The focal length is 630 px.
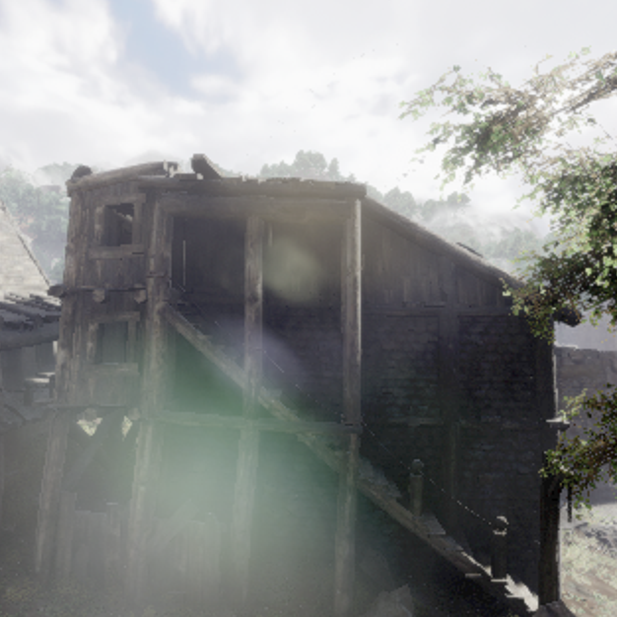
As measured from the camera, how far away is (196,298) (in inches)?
663

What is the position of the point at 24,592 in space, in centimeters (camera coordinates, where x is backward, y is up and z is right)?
(-1392, -644, -646)

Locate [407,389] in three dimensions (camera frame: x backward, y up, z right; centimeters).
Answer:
(-1663, -211, 252)

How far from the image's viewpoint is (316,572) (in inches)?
624

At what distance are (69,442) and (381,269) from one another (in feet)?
38.7

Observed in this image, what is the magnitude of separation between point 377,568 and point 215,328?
7.32 m

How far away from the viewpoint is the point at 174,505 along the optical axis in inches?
651

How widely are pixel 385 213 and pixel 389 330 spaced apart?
305cm

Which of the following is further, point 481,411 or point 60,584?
point 481,411

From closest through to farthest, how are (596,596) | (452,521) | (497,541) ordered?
(497,541)
(452,521)
(596,596)

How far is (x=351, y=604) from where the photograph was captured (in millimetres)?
14219

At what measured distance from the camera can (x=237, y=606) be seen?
14150mm

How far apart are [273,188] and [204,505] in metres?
8.46

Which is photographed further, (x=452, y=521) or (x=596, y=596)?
(x=596, y=596)

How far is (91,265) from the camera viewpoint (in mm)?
14923

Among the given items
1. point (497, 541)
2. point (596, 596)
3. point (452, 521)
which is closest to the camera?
point (497, 541)

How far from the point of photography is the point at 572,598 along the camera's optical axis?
16915mm

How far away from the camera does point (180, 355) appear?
16.8 metres

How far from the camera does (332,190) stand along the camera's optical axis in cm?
1448

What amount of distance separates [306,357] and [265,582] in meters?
5.61

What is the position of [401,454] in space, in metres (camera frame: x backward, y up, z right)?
(-16.52, -3.79, 2.36)

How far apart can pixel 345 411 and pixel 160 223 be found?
20.1 feet

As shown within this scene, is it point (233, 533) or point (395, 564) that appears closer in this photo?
point (233, 533)
